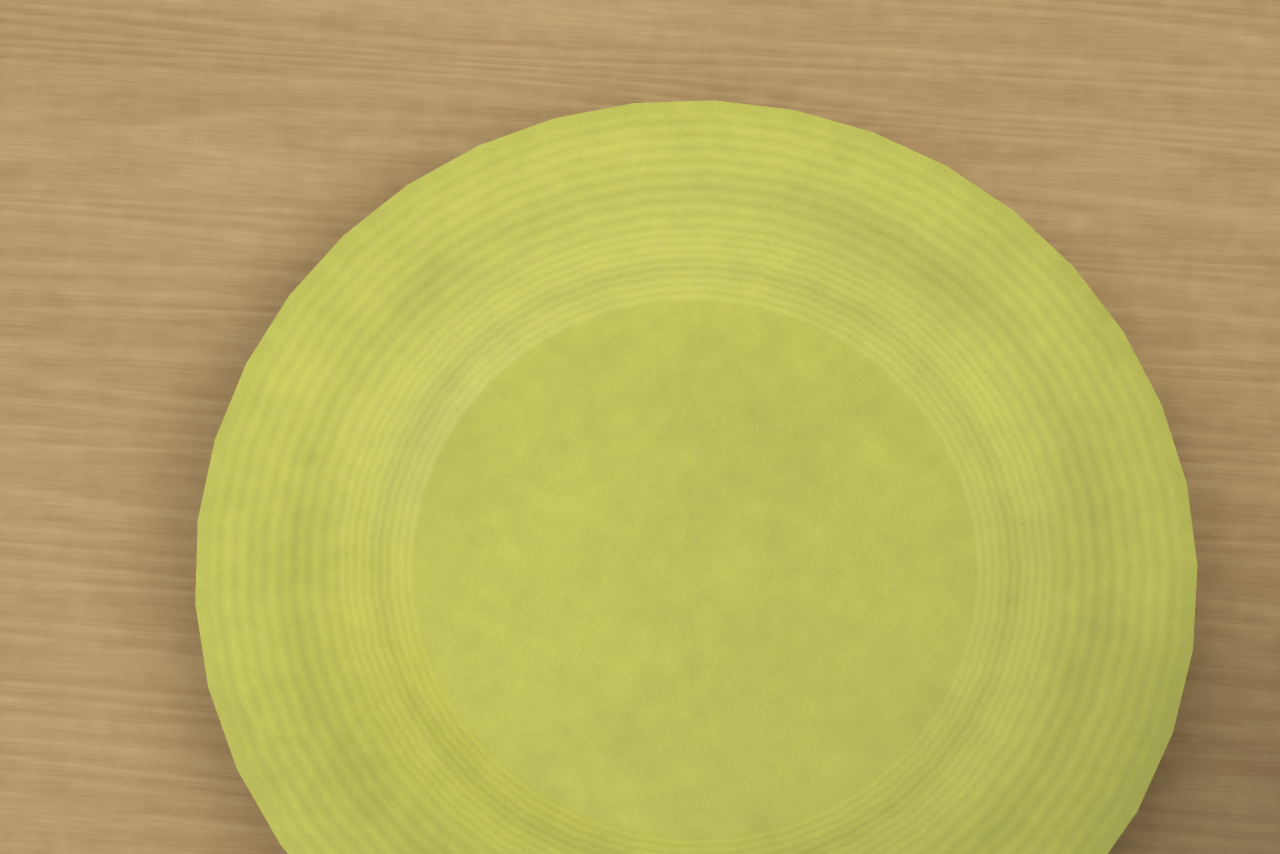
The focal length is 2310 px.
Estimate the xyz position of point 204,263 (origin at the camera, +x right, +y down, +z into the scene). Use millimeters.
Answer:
(-110, -41, 582)

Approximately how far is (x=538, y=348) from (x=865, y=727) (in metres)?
0.123

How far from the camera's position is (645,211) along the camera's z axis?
1.885 ft

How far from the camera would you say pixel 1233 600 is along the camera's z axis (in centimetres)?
55.0

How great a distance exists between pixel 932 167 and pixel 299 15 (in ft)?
0.563

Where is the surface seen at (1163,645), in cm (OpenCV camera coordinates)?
(12.1, 5.0, 53.1)

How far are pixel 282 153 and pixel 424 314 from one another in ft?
0.211

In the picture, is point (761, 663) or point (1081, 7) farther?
point (1081, 7)

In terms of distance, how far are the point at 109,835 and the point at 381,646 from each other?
0.248 ft

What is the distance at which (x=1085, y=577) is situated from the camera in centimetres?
54.0

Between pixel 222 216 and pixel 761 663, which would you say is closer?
pixel 761 663

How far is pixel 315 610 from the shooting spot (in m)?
0.538

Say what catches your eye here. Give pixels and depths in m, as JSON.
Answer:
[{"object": "plate", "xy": [695, 513], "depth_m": 0.554}]

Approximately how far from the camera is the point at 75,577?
55.2 cm

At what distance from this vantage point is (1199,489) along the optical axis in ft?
1.838

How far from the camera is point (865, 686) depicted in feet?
1.767

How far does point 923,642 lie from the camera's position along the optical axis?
21.36 inches

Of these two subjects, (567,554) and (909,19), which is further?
(909,19)
